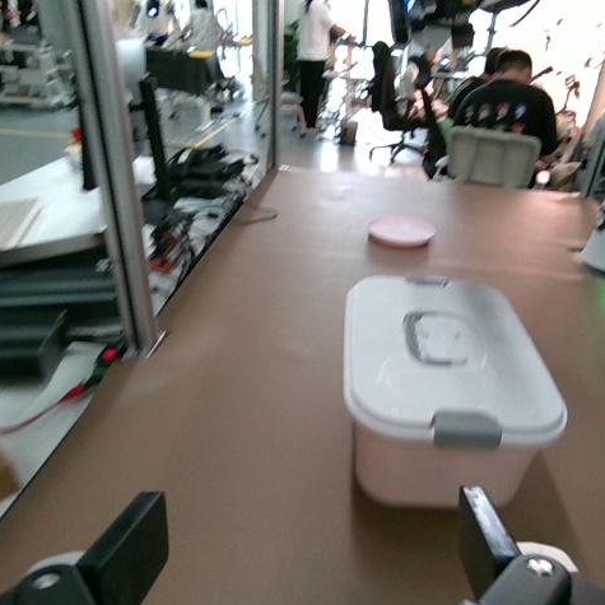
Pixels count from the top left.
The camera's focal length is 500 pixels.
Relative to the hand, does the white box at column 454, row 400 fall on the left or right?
right
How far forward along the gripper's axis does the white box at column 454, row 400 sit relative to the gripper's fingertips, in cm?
33.9 cm
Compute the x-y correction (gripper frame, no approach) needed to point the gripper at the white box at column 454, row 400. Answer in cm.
right: 12.0 cm, down: 6.0 cm
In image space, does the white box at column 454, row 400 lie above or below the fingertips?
above
